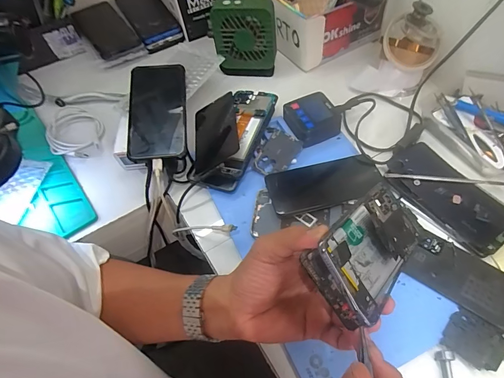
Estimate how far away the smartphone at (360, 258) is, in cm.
29.4
